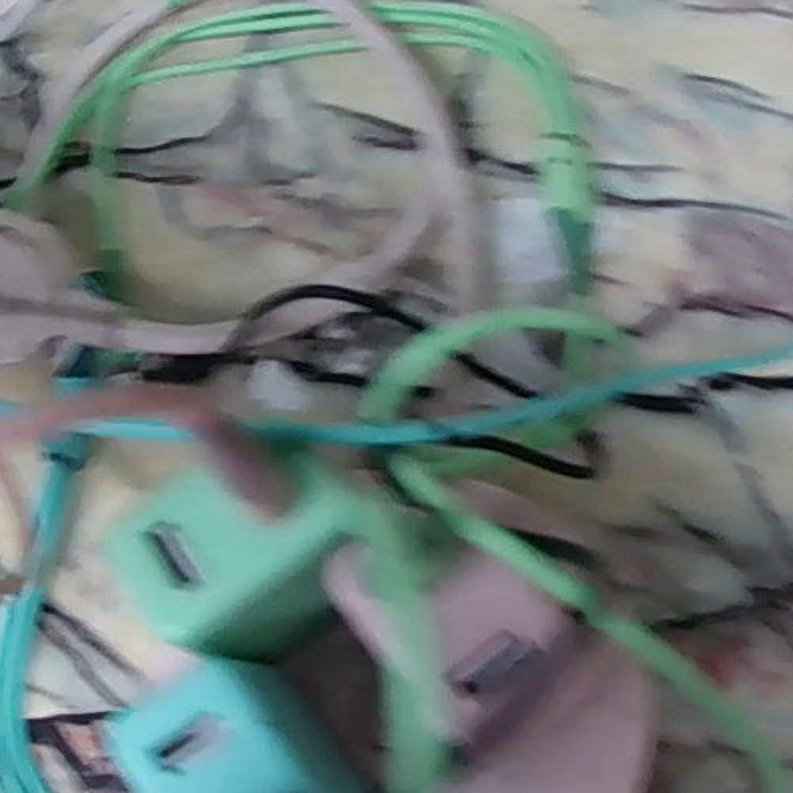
* **width of the plug at (216,557) in scene:** 3.9 centimetres
* **the plug at (216,557) z distance from camera:** 16.7 centimetres
